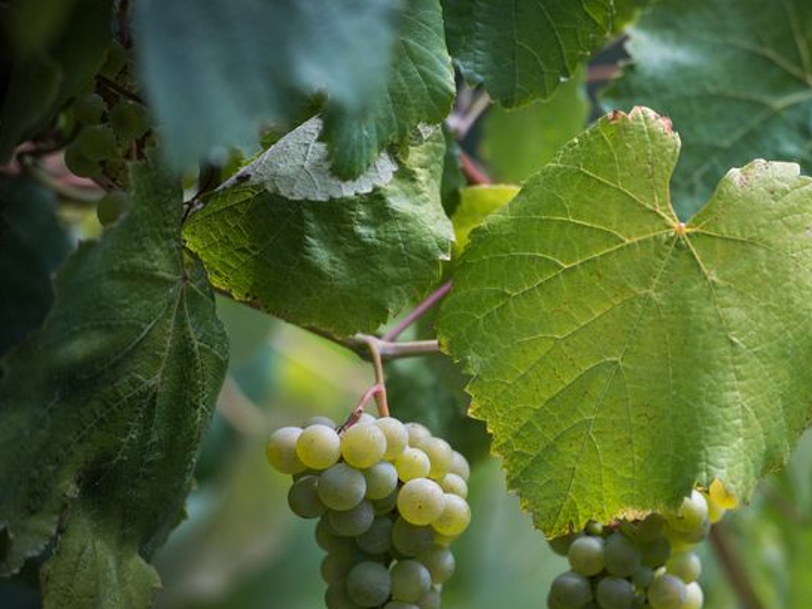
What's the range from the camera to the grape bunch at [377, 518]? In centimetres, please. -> 55.9 cm.
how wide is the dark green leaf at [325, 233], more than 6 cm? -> Yes.
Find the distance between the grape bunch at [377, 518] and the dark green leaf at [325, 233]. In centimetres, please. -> 9.2 cm.
